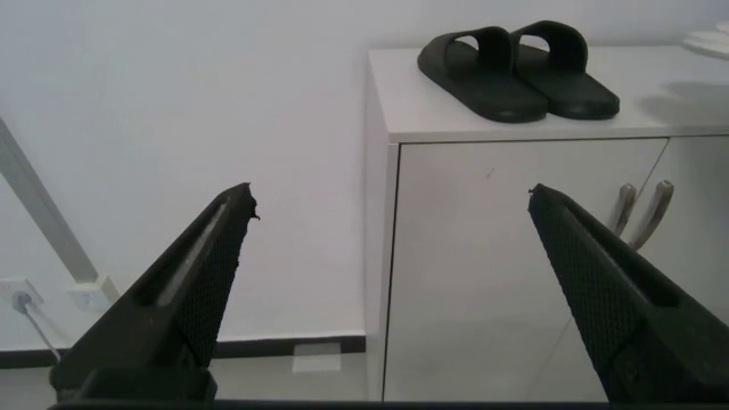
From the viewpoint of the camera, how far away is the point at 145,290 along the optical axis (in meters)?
0.083

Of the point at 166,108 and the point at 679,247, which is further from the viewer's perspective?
the point at 166,108

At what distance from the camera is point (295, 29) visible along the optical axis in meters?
0.495

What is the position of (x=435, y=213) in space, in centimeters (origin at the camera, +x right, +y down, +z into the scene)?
(6.9, 0.3, 34.0)

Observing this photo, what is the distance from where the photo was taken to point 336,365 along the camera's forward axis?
883mm

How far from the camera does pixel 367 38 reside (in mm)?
508

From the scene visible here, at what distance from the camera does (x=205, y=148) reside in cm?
58.2

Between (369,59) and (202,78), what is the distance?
0.240 m

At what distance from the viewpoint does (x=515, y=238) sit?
1.217ft

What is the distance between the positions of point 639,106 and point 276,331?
2.570 ft

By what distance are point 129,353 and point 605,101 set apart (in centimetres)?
37.5

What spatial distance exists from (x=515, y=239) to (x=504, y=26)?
1.047 feet

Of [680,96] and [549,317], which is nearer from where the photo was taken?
[680,96]

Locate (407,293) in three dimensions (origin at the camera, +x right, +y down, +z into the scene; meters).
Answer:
(0.051, 0.092, 0.406)

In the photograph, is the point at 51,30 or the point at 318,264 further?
the point at 318,264

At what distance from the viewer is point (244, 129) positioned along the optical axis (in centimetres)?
56.8

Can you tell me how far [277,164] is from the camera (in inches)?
23.82
